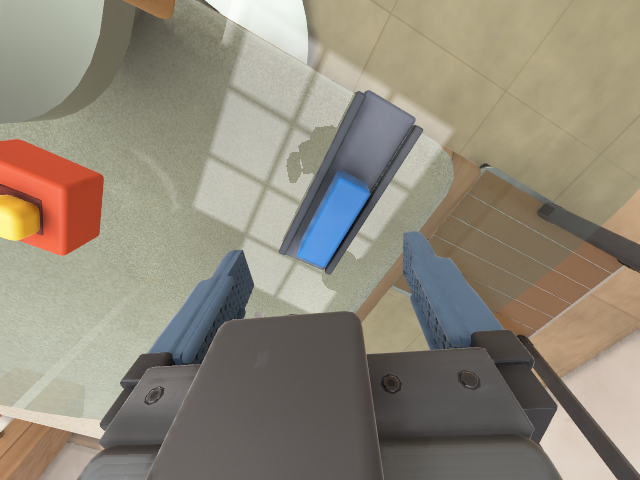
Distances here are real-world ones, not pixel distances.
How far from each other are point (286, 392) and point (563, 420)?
220.3 centimetres

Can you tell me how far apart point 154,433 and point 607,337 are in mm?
2092

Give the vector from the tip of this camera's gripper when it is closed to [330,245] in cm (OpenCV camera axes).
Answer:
(0.8, -0.7, 8.6)

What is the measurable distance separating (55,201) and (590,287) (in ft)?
5.170

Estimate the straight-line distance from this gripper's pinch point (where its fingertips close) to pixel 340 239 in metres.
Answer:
0.086

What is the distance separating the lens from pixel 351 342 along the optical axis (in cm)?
4.7

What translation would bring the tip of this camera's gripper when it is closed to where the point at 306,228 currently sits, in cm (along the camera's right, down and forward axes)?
(-1.7, -2.5, 11.4)

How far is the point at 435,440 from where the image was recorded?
0.050 m

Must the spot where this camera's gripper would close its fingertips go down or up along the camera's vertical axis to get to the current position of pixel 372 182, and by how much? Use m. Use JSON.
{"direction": "up", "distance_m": 0.068}

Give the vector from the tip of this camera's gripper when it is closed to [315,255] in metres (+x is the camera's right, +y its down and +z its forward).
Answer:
(-0.007, 0.002, 0.092)

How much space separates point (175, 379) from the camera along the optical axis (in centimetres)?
7.1

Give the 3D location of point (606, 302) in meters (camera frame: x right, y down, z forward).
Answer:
(1.398, 0.305, 1.252)

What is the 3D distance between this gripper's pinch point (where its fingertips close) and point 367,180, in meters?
0.120

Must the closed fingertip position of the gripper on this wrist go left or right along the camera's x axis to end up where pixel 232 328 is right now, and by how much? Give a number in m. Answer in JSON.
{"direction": "left", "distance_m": 0.021}

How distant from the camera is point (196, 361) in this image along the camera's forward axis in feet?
0.326

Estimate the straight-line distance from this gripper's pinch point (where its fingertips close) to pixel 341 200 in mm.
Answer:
81

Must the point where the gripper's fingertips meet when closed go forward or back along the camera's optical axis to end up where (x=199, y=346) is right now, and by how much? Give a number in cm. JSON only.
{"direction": "back", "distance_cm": 6.0}

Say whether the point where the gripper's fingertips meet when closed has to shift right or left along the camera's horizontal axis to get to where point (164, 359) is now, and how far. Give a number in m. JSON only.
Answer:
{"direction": "left", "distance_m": 0.056}

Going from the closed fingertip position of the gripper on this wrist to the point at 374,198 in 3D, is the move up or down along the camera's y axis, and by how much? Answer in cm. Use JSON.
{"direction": "up", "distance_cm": 5.2}

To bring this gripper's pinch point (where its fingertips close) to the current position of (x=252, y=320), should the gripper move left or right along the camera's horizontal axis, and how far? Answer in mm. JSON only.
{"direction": "left", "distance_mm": 17}
